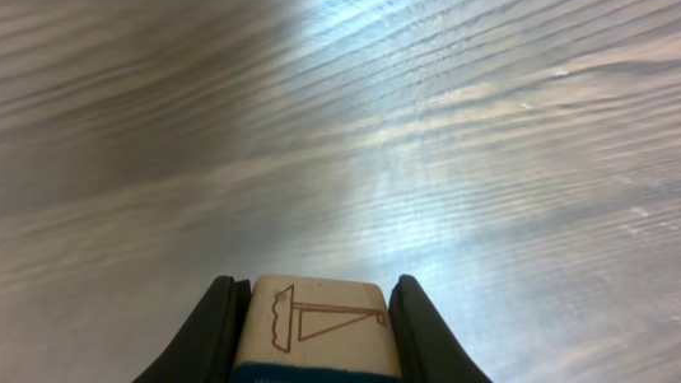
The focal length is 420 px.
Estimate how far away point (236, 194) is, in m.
0.193
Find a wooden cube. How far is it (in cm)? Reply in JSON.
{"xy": [317, 331], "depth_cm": 7.7}
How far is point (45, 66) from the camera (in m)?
0.170
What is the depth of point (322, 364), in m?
0.070
